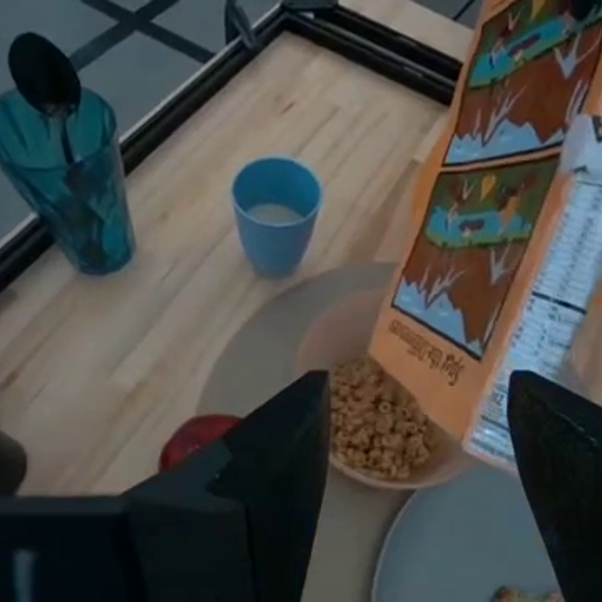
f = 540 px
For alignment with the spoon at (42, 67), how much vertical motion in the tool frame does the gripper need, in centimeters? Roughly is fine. up: 8 centimeters
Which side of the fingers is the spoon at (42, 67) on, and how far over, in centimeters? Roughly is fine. left: 25 centimeters
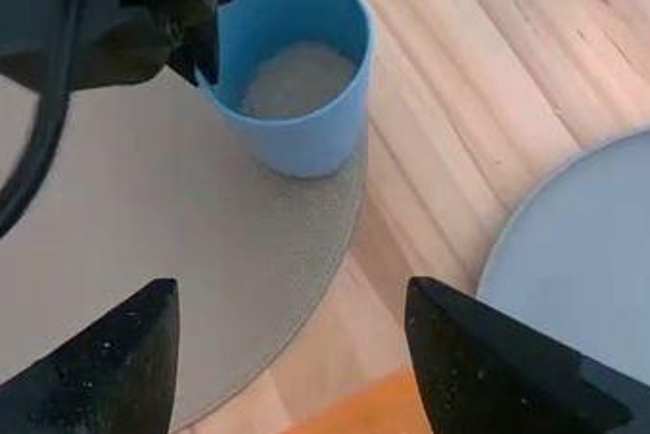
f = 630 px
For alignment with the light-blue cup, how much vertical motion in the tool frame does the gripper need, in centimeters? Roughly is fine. up: 3 centimeters
